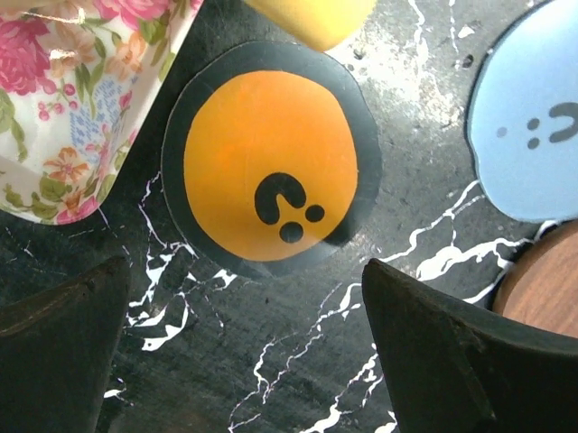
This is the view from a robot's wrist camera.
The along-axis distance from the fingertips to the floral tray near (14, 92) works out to 3.5 centimetres.
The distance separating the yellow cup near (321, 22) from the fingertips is 11.1 centimetres.
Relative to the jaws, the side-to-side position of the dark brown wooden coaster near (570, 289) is 14.1 centimetres right.
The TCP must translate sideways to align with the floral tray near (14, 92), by 7.8 centimetres left.
